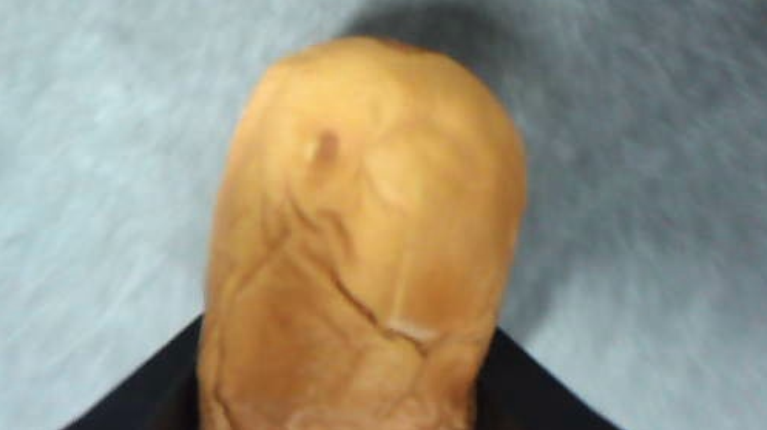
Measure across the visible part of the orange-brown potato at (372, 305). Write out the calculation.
Physical size ≈ 4.7 cm
Edges: (207, 272), (493, 329)
Size in the image = √((493 − 207)² + (329 − 272)²) = 292 px
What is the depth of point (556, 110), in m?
0.132
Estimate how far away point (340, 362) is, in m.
0.102
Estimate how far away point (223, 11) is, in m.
0.138
